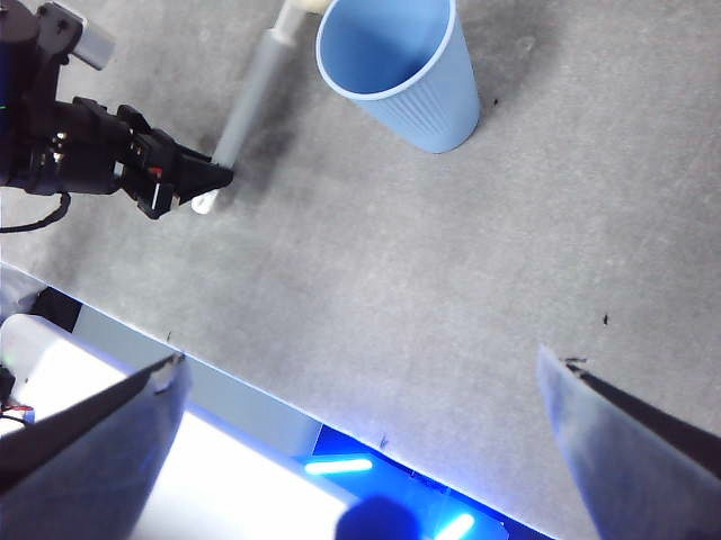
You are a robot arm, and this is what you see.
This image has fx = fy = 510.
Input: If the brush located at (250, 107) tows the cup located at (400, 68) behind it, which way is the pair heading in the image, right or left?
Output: left
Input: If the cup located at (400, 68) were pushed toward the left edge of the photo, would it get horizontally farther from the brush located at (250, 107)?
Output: no
